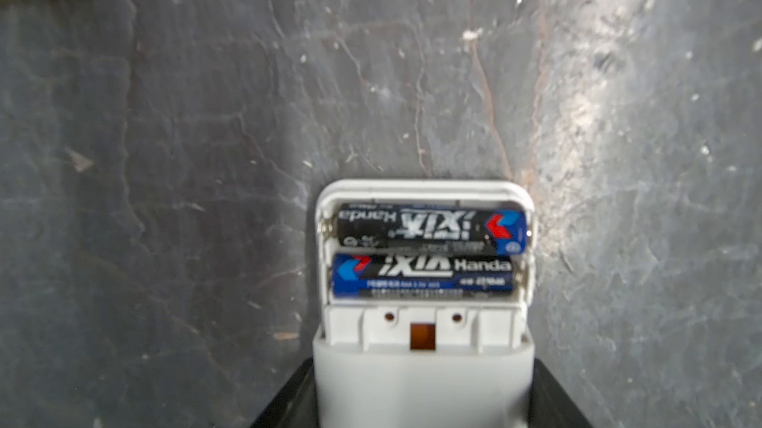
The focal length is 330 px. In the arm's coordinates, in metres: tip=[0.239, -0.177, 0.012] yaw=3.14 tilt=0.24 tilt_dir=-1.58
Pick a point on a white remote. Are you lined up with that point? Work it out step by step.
White remote: at (423, 416)
Spot straight below the gripper: (418, 381)
Offset right in the picture ≈ 0.001 m
Offset up in the picture ≈ 0.005 m (measured in the arm's xy plane; from this camera angle, the point appears below the landing spot)
Picture right, in the arm's axes = (cos(yaw), sin(yaw)) = (cos(3.14), sin(3.14)) = (-1.000, 0.002)
Picture up, in the arm's axes = (-sin(yaw), cos(yaw)) = (-0.002, -1.000)
Move = offset right × picture right + offset up × picture up = 0.001 × (-1.000, 0.002) + 0.005 × (-0.002, -1.000) = (-0.001, -0.005) m
Target = tip + move = (0.239, -0.177) + (-0.001, -0.005) = (0.238, -0.182) m
Distance to move = √((-0.001)² + (-0.005)²) = 0.005 m
Lined up (within 0.02 m)? 0.005 < 0.02, so yes
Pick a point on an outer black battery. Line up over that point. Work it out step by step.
Outer black battery: at (428, 230)
Spot straight below the gripper: (418, 381)
Offset right in the picture ≈ 0.002 m
Offset up in the picture ≈ 0.046 m
Picture right, in the arm's axes = (cos(yaw), sin(yaw)) = (cos(3.14), sin(3.14)) = (-1.000, 0.002)
Picture up, in the arm's axes = (-sin(yaw), cos(yaw)) = (-0.002, -1.000)
Move = offset right × picture right + offset up × picture up = 0.002 × (-1.000, 0.002) + 0.046 × (-0.002, -1.000) = (-0.002, -0.046) m
Target = tip + move = (0.239, -0.177) + (-0.002, -0.046) = (0.237, -0.223) m
Distance to move = √((-0.002)² + (-0.046)²) = 0.046 m
Already lined up (within 0.02 m)? 0.046 ≥ 0.02, so no
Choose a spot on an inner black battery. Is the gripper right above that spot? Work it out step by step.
Inner black battery: at (423, 275)
Spot straight below the gripper: (418, 381)
Offset right in the picture ≈ 0.001 m
Offset up in the picture ≈ 0.037 m
Picture right, in the arm's axes = (cos(yaw), sin(yaw)) = (cos(3.14), sin(3.14)) = (-1.000, 0.002)
Picture up, in the arm's axes = (-sin(yaw), cos(yaw)) = (-0.002, -1.000)
Move = offset right × picture right + offset up × picture up = 0.001 × (-1.000, 0.002) + 0.037 × (-0.002, -1.000) = (-0.001, -0.037) m
Target = tip + move = (0.239, -0.177) + (-0.001, -0.037) = (0.238, -0.214) m
Distance to move = √((-0.001)² + (-0.037)²) = 0.037 m
Lined up (within 0.02 m)? 0.037 ≥ 0.02, so no
